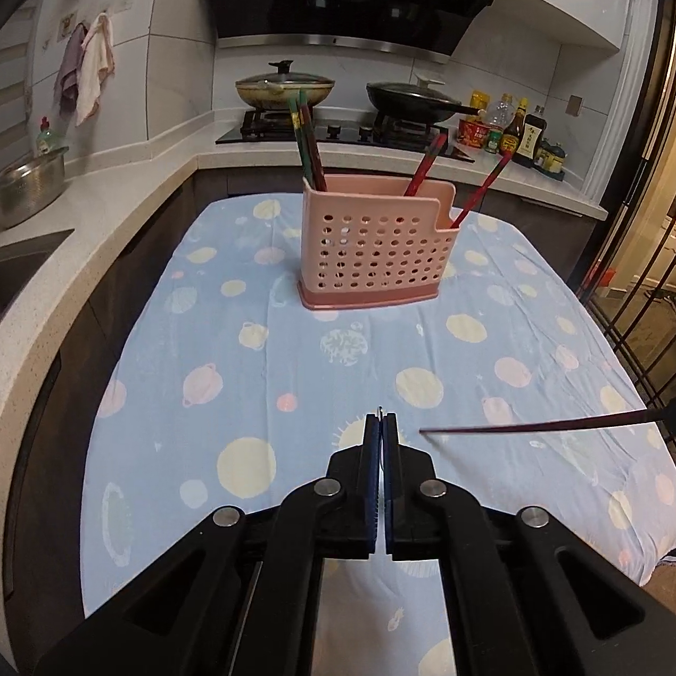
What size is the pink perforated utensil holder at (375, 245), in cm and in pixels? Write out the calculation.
True size ≈ 16.0 cm
Edges: (378, 175), (378, 306)
Size in pixels = 306 - 175 = 131 px
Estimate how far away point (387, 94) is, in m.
0.812
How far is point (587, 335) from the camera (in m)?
0.456
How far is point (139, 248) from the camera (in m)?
0.446
